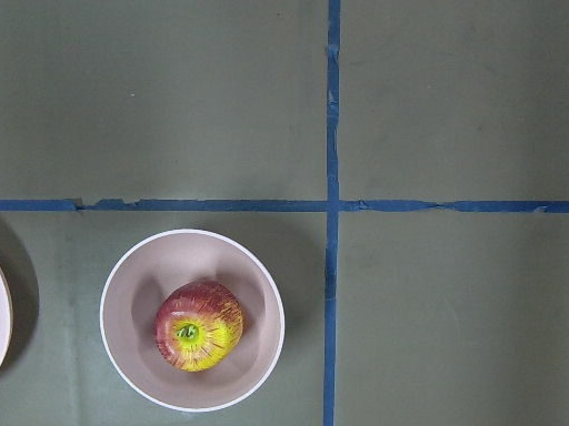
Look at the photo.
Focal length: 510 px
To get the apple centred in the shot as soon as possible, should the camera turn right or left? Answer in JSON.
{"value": "left"}

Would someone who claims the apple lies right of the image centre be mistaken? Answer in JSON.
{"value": "yes"}

